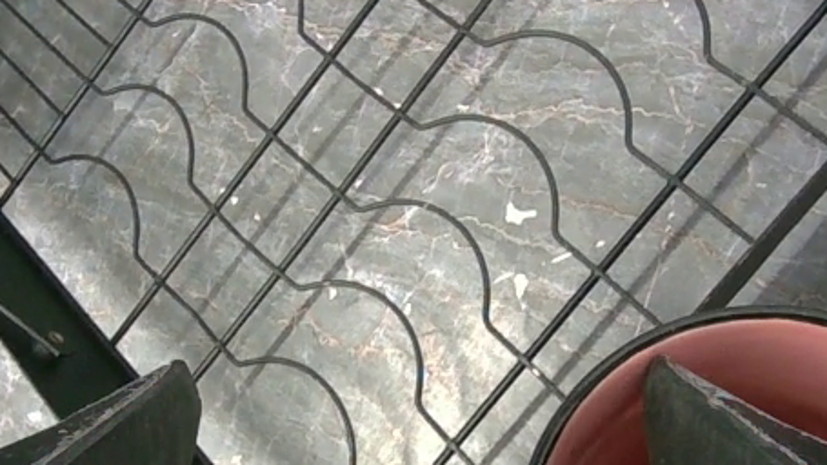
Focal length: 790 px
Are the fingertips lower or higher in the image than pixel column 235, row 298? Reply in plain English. In the image, the fingertips appear lower than pixel column 235, row 298.
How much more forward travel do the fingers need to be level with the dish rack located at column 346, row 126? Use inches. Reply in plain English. Roughly 6.2 inches.
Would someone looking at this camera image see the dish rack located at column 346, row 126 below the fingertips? No.
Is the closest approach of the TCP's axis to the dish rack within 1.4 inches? No.
